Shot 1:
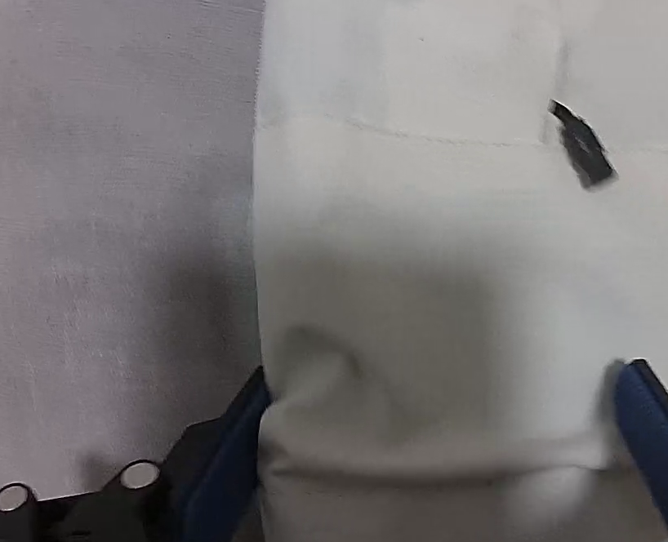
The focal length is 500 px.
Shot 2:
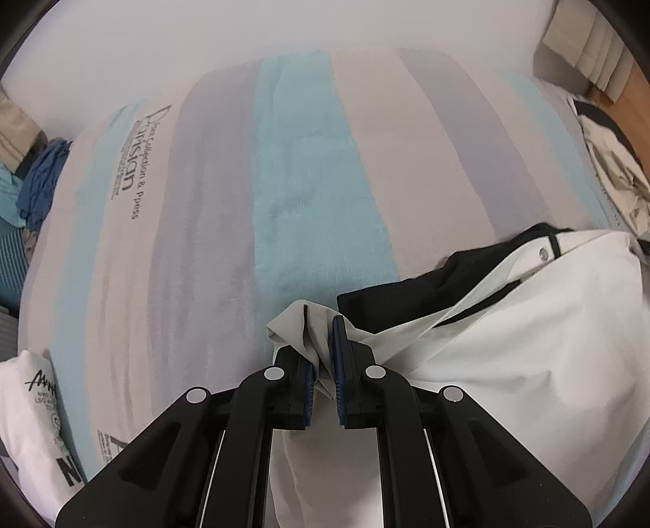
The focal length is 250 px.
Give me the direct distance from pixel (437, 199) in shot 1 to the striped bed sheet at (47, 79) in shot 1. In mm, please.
That's roughly 123 millimetres.

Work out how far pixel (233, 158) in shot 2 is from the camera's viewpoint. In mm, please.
Somewhere near 311 millimetres.

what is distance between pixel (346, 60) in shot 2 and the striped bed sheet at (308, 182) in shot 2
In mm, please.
It's about 329 millimetres.

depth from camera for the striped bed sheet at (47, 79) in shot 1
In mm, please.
The depth is 130 millimetres.

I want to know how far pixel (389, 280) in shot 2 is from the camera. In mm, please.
Depth: 237 millimetres.

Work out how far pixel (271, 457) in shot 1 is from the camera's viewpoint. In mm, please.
Somewhere near 100 millimetres.

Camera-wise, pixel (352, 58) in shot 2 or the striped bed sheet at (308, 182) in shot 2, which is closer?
Should be the striped bed sheet at (308, 182) in shot 2.

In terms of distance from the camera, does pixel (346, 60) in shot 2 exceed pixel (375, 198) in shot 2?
Yes.

